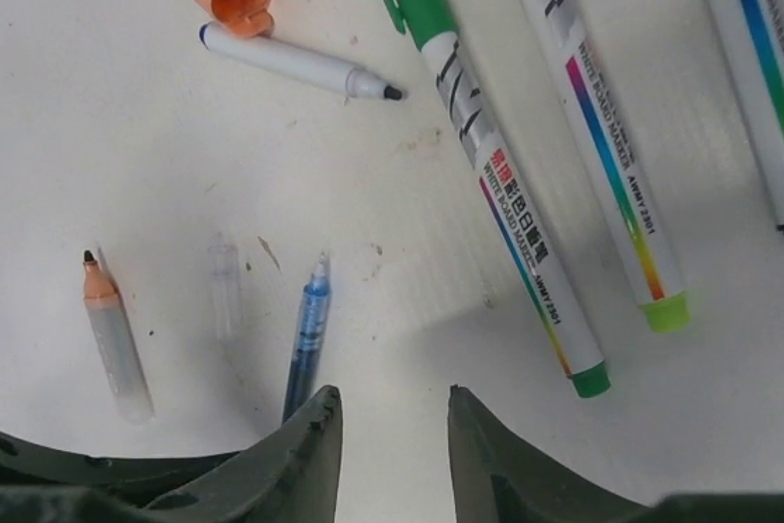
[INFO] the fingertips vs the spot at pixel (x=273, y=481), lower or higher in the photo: higher
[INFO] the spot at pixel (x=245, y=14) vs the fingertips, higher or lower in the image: higher
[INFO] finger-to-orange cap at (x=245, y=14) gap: 132 mm
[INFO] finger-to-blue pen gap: 71 mm
